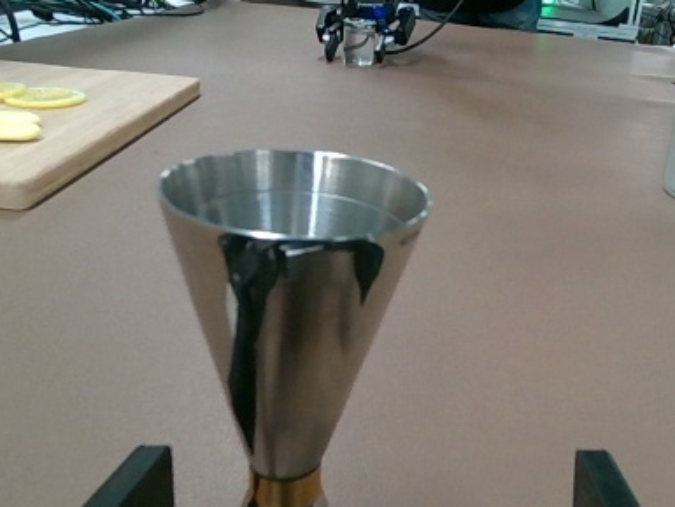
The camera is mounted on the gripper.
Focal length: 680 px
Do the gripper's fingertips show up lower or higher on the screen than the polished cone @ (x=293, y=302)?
Lower

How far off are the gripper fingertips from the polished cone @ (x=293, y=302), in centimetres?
Approx. 7.6 centimetres

